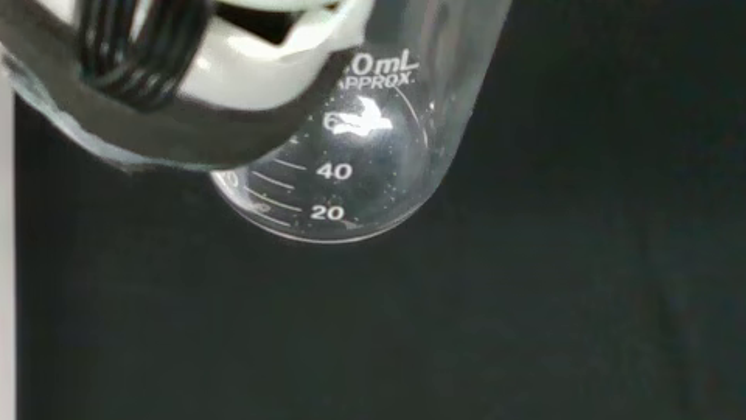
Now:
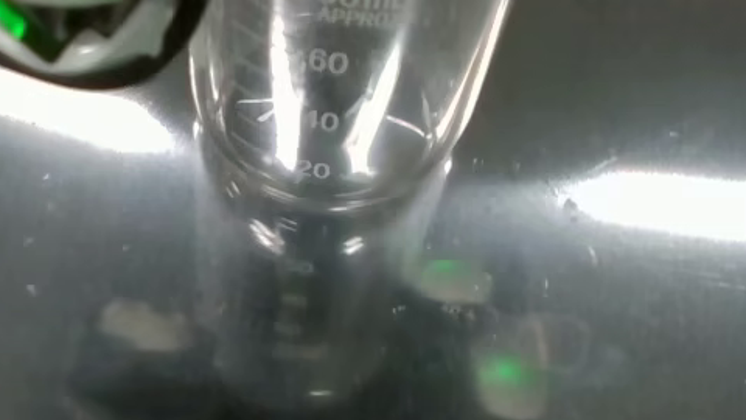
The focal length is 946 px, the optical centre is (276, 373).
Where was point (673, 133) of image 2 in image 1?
out of view
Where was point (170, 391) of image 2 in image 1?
out of view
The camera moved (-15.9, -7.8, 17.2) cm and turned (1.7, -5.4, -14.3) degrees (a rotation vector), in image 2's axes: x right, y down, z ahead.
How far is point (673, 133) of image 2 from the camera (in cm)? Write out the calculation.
In image 1: out of view, so can't triangulate
Depth: about 18.2 cm
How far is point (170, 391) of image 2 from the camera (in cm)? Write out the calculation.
In image 1: out of view, so can't triangulate
Depth: about 15.7 cm
